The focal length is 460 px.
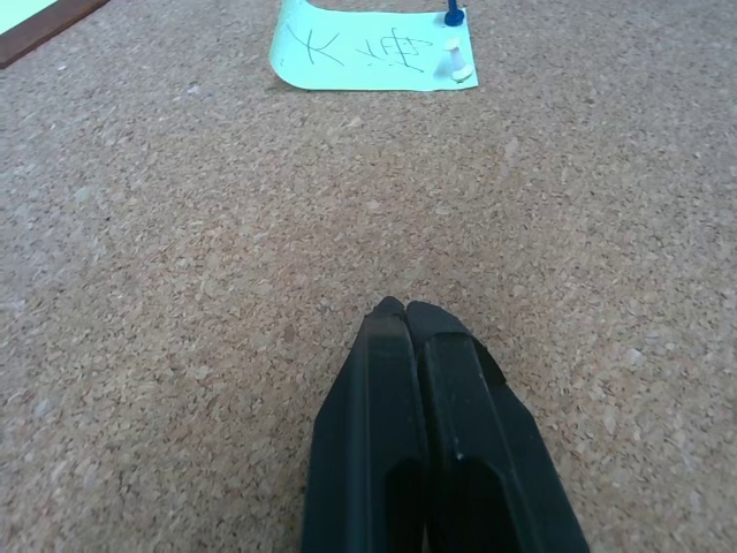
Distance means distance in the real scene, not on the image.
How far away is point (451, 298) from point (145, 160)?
0.336 ft

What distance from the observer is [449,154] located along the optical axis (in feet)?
0.438

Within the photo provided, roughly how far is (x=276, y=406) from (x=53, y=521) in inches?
1.84

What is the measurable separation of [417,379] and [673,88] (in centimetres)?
13.9

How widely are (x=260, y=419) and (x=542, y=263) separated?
0.247 feet

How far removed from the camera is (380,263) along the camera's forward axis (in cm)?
11.4

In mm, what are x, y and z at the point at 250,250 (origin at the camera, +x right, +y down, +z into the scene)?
(-30, -7, 118)

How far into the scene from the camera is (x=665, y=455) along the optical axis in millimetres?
87

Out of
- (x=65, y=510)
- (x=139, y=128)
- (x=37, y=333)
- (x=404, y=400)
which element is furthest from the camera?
(x=139, y=128)

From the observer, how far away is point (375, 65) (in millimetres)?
159

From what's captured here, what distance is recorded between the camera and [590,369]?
97mm

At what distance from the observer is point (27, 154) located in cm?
14.4

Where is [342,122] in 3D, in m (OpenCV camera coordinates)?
(-0.008, -0.049, 0.144)

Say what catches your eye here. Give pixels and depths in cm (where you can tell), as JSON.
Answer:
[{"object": "white pushpin", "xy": [460, 63], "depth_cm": 15.3}, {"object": "small pale green paper note", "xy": [365, 48], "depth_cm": 16.4}, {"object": "blue pushpin", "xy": [455, 15]}]

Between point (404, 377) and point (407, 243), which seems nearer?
point (404, 377)

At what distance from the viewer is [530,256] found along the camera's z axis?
0.370ft

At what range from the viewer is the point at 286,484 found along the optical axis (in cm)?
8.8

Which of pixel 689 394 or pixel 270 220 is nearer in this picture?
pixel 689 394
